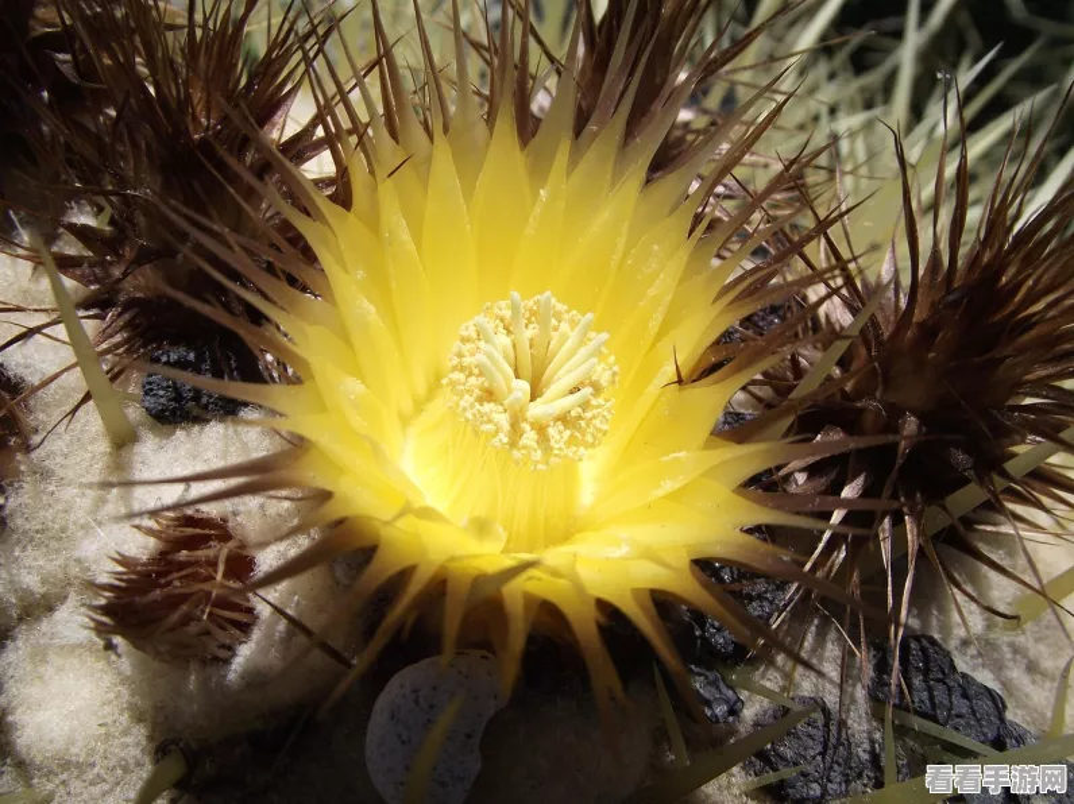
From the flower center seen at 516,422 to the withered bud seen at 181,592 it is 3.7 centimeters.
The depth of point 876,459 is 13.8 centimeters.
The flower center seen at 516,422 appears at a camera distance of 14.3 centimeters.
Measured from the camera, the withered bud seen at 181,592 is 12.2 centimeters away.
